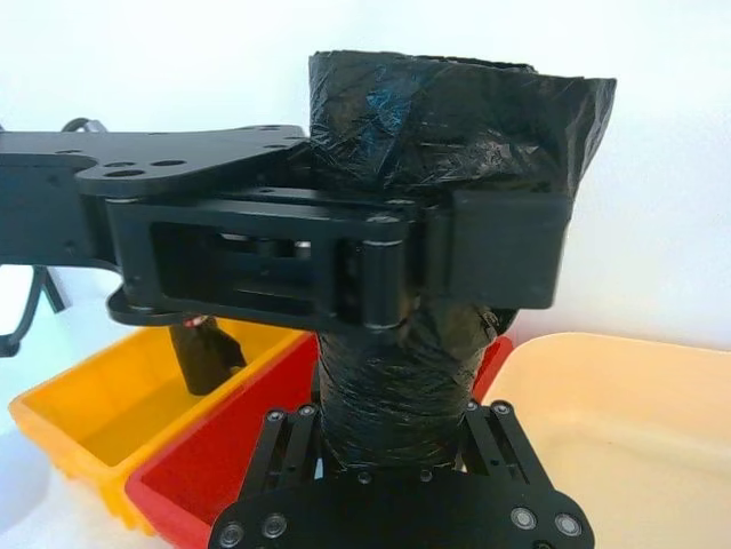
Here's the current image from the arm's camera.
Order the spot at (x=160, y=436) and the spot at (x=493, y=276) by distance to the camera: which is closest?
Answer:
the spot at (x=493, y=276)
Under 30 inches from the camera, the spot at (x=69, y=103)? Write 1 for yes and 0 for no.
Answer:
1
I need to know which of the spot at (x=432, y=119) and the spot at (x=199, y=372) is farther from the camera.
Answer:
the spot at (x=199, y=372)
From this vantage point, how far off is the spot at (x=391, y=124)?
Answer:
about 3.2 inches
